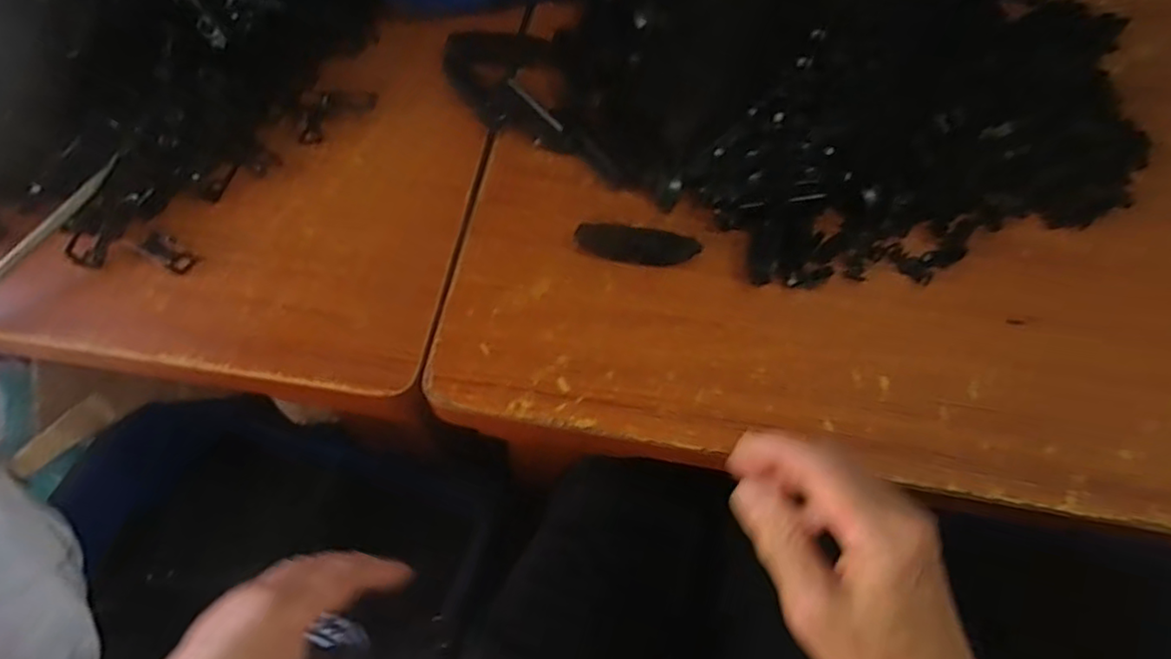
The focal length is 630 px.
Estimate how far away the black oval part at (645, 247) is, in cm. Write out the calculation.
Edges: (573, 236), (699, 253)
Physical size ≈ 8.3 cm
Size in pixels = sqrt((699 - 573)^2 + (253 - 236)^2) = 127 px
Depth = focal length * physical size / size in pixels = 630 * 8.3 / 127 = 41.2 cm
